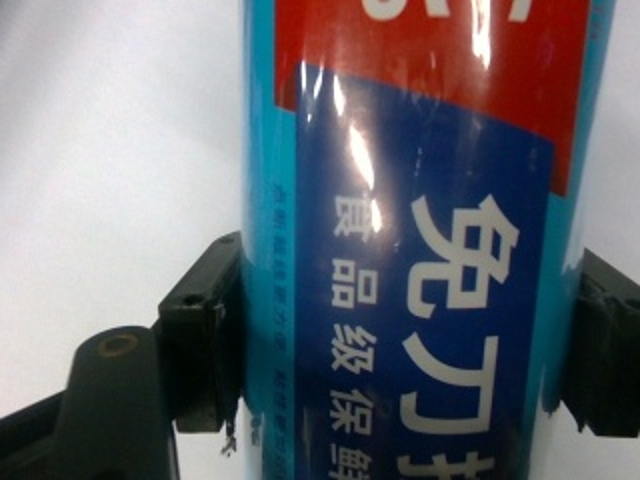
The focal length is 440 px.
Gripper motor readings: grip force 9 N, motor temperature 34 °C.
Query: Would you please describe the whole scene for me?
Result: A shiny cylindrical package in blue and red, printed with Chinese characters, stands out in the middle of the view. Black gripper fingers are on either side of it, and the background is a plain, pale surface.
Query: At what distance from the camera does the tube at (415, 301) appear (centimetres)? Reply in plain English.
Result: About 5.6cm.
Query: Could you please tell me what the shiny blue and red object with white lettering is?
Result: A packaged roll of food wrap
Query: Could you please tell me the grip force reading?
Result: 9 N
Query: Not the pixel distance, the real one: how far is point (499, 461) from the tube at (415, 301) (centimetres)? Reply in plain English.
Result: My estimate is 3.1cm.
